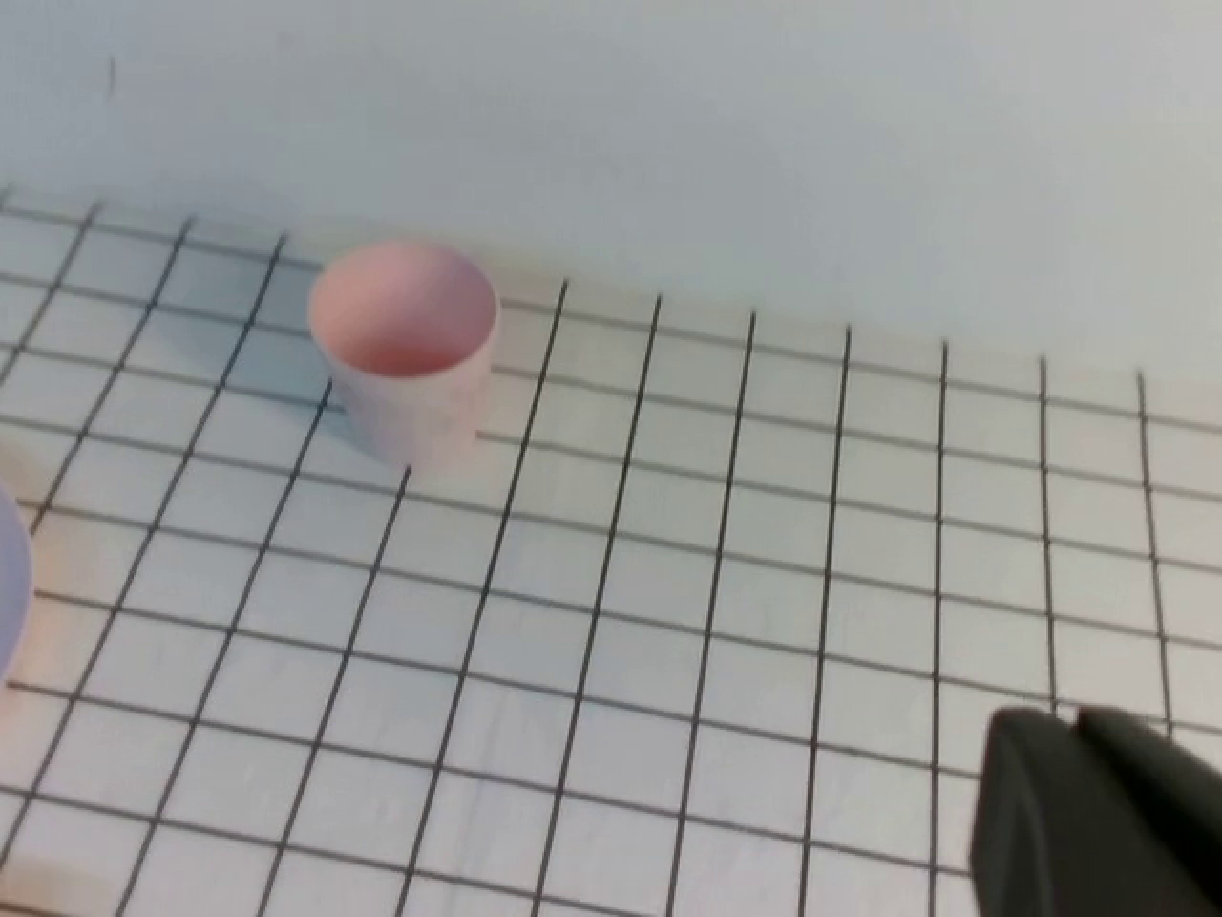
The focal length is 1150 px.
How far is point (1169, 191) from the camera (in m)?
0.48
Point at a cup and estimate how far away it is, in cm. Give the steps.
Position in the image: (405, 314)
Edge pixels: (383, 459), (414, 244)
Span in the image = sqrt((414 - 383)^2 + (459 - 244)^2) = 217 px
Physical span: about 9.5 cm
Distance from the camera = focal length * physical span / span in the image = 1150 * 9.5 / 217 = 50.3 cm
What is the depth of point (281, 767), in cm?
44.3
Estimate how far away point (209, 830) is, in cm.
43.0
